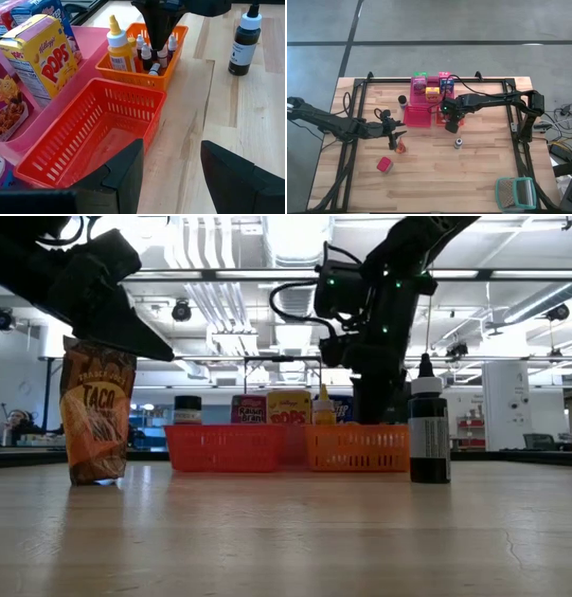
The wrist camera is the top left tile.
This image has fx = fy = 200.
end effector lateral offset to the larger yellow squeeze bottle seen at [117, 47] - 6 centimeters to the left
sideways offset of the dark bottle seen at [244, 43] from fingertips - 13 centimeters to the right
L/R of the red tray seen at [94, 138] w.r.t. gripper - left
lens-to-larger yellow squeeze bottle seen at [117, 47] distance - 28 centimeters
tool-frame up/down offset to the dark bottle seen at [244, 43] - 5 centimeters up
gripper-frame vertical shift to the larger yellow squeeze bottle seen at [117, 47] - 5 centimeters up
